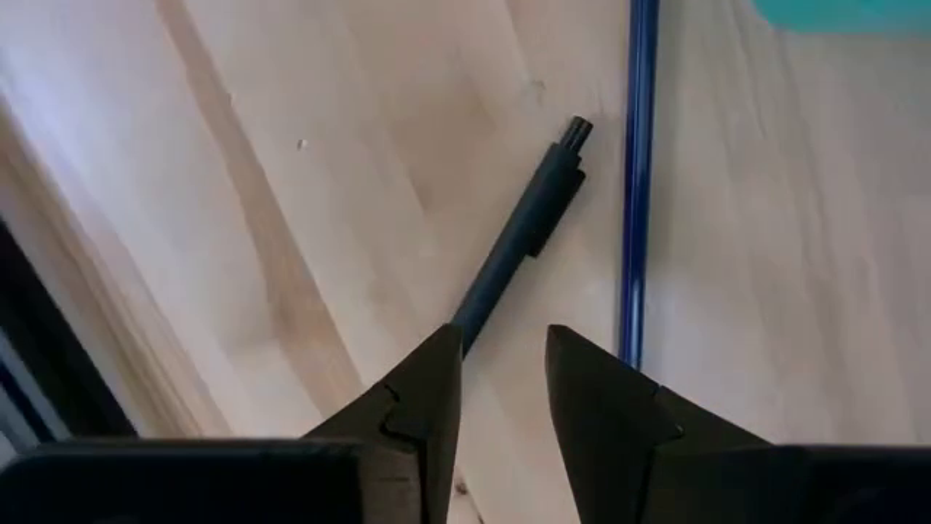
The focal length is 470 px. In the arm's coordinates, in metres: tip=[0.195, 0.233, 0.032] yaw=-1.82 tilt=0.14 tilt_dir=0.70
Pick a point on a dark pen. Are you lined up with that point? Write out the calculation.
Dark pen: at (528, 230)
Where the gripper would land: (515, 294)
Gap right in the image ≈ 0.003 m
Gap up in the image ≈ 0.020 m
Image right, in the arm's axes = (cos(yaw), sin(yaw)) = (cos(-1.82), sin(-1.82)) = (-0.247, -0.969)
Image up, in the arm's axes = (-sin(yaw), cos(yaw)) = (0.969, -0.247)
Move = gap right × image right + gap up × image up = 0.003 × (-0.247, -0.969) + 0.020 × (0.969, -0.247) = (0.019, -0.008) m
New position = tip + move = (0.195, 0.233) + (0.019, -0.008) = (0.214, 0.225) m
Length of the move = √(0.019² + (-0.008)²) = 0.021 m
Lined up (within 0.02 m)? 0.021 ≥ 0.02, so no
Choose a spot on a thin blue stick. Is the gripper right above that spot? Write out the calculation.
Thin blue stick: at (636, 173)
Where the gripper would land: (515, 294)
Gap right in the image ≈ 0.033 m
Gap up in the image ≈ 0.037 m
Image right, in the arm's axes = (cos(yaw), sin(yaw)) = (cos(-1.82), sin(-1.82)) = (-0.247, -0.969)
Image up, in the arm's axes = (-sin(yaw), cos(yaw)) = (0.969, -0.247)
Move = gap right × image right + gap up × image up = 0.033 × (-0.247, -0.969) + 0.037 × (0.969, -0.247) = (0.028, -0.041) m
New position = tip + move = (0.195, 0.233) + (0.028, -0.041) = (0.223, 0.192) m
Length of the move = √(0.028² + (-0.041)²) = 0.050 m
Lined up (within 0.02 m)? 0.050 ≥ 0.02, so no
